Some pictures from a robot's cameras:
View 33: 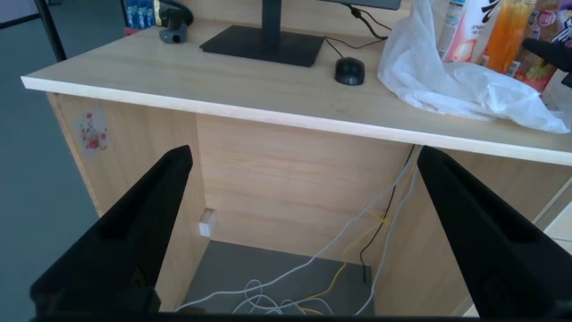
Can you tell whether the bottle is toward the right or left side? right
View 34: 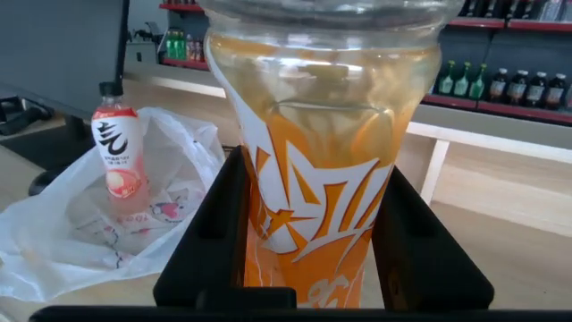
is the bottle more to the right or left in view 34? left
